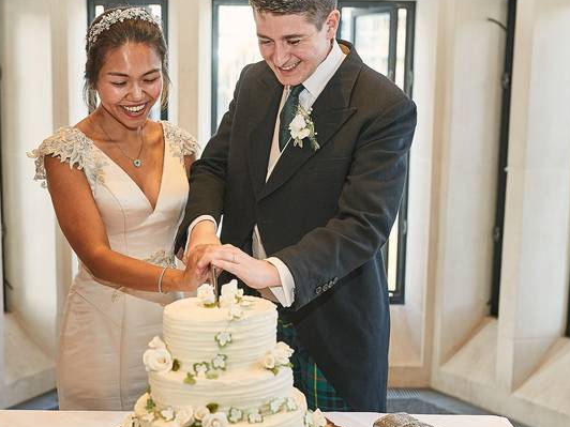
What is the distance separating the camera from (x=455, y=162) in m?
5.09

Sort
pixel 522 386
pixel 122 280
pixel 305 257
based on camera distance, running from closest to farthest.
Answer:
pixel 305 257, pixel 122 280, pixel 522 386

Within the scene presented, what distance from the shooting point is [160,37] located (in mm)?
2707

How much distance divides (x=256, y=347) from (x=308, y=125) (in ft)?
2.71

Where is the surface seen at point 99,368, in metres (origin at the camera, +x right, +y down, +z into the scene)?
(-0.53, 0.44, 2.70)

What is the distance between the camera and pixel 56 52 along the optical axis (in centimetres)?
475

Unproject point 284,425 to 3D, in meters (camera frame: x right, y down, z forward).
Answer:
(0.00, 0.37, 1.67)

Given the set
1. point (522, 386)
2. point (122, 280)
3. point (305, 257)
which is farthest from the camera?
point (522, 386)

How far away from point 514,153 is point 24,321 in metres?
2.70

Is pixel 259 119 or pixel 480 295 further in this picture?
pixel 480 295

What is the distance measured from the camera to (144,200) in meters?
2.74

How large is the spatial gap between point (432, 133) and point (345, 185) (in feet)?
9.41

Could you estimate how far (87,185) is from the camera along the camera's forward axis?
8.76 feet

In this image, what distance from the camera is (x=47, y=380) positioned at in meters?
4.99

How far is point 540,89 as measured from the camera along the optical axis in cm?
467

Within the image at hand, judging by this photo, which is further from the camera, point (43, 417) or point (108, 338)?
point (108, 338)

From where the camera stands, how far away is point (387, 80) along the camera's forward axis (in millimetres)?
2425

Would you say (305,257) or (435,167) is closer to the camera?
(305,257)

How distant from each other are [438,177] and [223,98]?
1.25 m

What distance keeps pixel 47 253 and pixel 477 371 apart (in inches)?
91.7

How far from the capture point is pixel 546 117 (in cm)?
472

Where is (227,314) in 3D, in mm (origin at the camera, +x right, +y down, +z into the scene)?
(-101, 177, 1679)

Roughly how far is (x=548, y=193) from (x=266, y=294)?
2.82 metres
